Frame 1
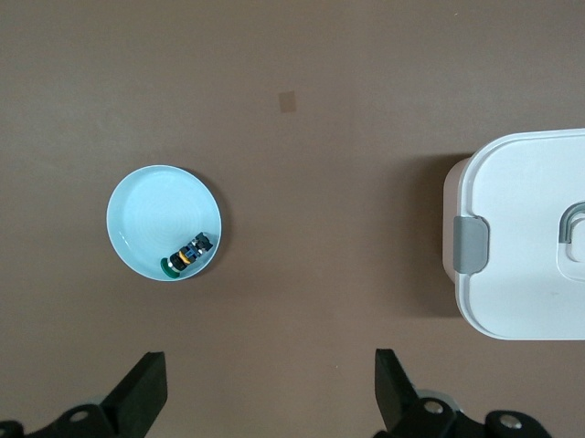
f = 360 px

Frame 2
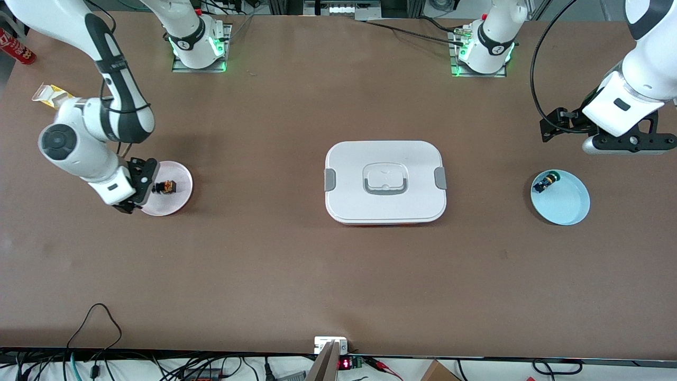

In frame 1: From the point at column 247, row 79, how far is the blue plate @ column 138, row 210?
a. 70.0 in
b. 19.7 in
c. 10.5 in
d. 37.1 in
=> c
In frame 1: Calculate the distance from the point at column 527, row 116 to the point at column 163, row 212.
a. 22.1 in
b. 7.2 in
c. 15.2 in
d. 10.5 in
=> a
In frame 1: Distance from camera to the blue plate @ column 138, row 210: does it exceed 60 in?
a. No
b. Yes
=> a
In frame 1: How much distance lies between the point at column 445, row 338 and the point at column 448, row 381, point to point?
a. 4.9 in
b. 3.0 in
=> b
